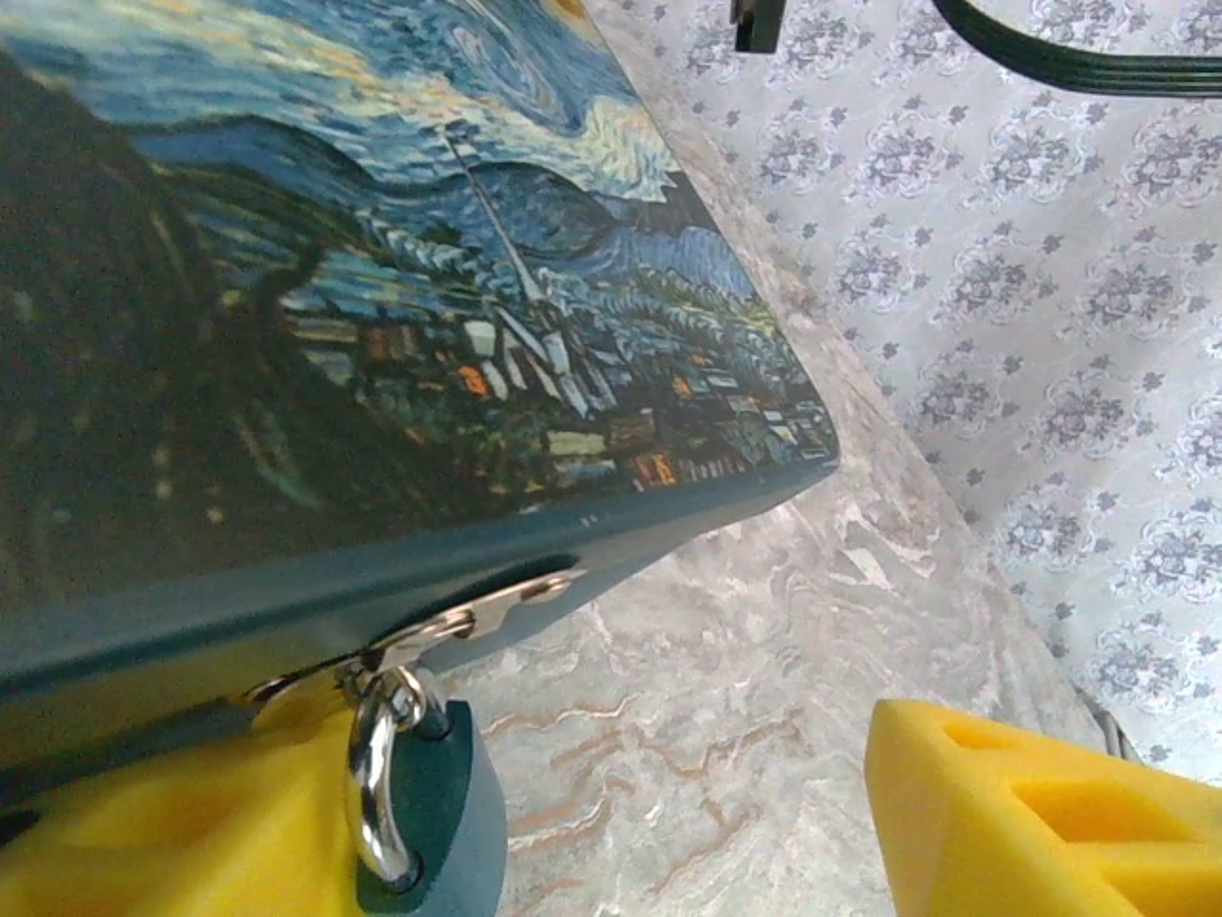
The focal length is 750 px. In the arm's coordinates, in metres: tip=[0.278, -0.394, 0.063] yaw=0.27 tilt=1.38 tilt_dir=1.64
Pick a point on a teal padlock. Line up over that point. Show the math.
Teal padlock: at (424, 812)
Going straight down, the gripper lands at: (411, 846)
Offset right in the image ~ -0.017 m
Offset up in the image ~ -0.010 m, after correcting for the viewing angle (in raw pixels, the point is above the landing spot)
Image right, in the arm's axes = (cos(yaw), sin(yaw)) = (cos(0.27), sin(0.27)) = (0.964, 0.267)
Image up, in the arm's axes = (-sin(yaw), cos(yaw)) = (-0.267, 0.964)
Move = offset right * image right + offset up * image up = -0.017 * (0.964, 0.267) + (-0.010) * (-0.267, 0.964) = (-0.014, -0.014) m
Target = tip + move = (0.278, -0.394) + (-0.014, -0.014) = (0.264, -0.408) m
Distance to move = sqrt((-0.014)**2 + (-0.014)**2) = 0.01980 m
Lined up already (within 0.02 m)? 0.01980 < 0.02, so yes
